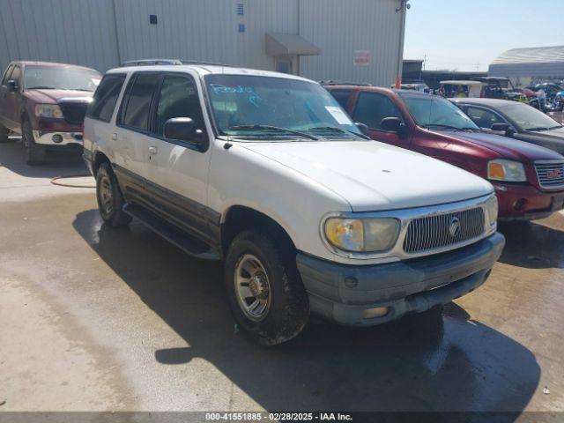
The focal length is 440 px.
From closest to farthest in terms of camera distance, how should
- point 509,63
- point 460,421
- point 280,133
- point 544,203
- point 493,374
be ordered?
point 460,421
point 493,374
point 280,133
point 544,203
point 509,63

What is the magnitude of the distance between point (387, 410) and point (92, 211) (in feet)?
16.7

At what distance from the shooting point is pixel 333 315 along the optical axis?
2551 millimetres

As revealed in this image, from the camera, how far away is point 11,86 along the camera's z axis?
909cm

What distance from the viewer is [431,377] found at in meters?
2.84

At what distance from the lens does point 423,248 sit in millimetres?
2682

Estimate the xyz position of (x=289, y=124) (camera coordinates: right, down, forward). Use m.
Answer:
(0.06, -0.74, 3.77)

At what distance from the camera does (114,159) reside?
16.4 ft

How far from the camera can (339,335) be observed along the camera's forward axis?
3.30m

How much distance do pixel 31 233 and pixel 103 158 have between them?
123 cm

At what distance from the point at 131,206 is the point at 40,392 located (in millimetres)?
2565

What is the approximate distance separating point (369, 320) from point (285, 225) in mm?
744

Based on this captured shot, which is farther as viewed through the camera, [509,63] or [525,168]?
[509,63]

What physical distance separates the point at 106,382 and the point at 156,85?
109 inches

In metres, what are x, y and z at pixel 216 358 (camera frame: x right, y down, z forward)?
(-0.44, 0.99, 2.96)

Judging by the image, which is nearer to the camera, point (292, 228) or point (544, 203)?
point (292, 228)

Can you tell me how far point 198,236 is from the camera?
366cm

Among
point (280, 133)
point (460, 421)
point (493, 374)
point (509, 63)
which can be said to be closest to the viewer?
point (460, 421)

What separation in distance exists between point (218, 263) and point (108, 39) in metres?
12.7

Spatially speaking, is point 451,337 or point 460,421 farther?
point 451,337

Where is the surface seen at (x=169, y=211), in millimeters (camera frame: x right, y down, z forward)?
(-1026, 4, 4012)

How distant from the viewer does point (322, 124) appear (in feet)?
13.1

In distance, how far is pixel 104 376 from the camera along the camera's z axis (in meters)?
2.73
